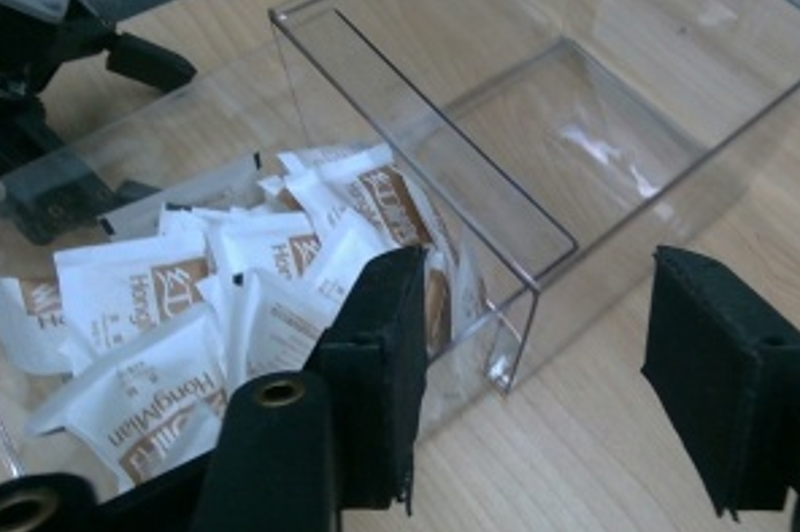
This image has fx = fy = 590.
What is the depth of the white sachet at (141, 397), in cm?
19.1
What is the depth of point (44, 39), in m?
0.227
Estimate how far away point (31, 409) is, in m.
0.184
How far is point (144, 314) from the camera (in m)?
0.212
